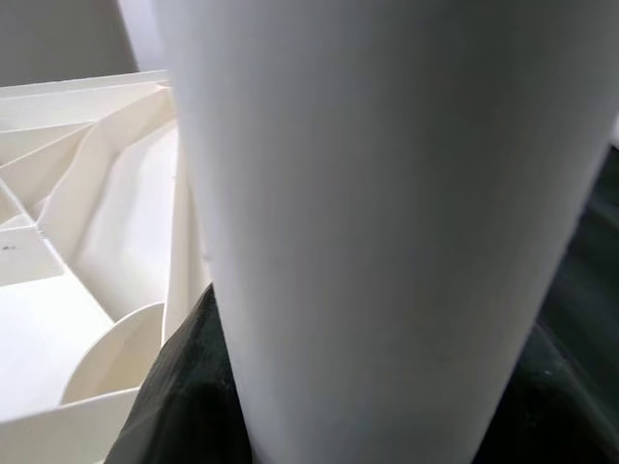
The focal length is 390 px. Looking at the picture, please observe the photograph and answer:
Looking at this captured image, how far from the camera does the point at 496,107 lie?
0.141 feet

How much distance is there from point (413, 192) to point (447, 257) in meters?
0.011

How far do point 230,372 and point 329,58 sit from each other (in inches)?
1.85

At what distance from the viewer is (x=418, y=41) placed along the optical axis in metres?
0.040

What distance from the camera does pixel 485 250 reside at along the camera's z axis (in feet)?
0.168

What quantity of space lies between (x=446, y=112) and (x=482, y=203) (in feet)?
0.041

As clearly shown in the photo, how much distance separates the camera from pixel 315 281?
0.054 metres

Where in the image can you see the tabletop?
(86,242)

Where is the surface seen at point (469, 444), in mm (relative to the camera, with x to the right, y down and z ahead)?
(25, 34, 61)

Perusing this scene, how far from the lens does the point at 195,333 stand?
0.065 metres

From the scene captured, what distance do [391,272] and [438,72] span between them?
0.025 metres

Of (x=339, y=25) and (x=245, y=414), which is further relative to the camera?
(x=245, y=414)

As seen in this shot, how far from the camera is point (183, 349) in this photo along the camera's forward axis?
0.063 meters

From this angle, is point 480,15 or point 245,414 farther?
point 245,414

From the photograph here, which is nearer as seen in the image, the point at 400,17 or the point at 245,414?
the point at 400,17

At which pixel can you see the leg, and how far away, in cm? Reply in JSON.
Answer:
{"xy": [387, 221], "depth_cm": 4.8}

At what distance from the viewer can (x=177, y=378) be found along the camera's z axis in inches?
2.32

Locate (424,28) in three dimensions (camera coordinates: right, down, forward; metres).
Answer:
(0.012, -0.020, 0.040)

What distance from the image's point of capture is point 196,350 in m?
0.062
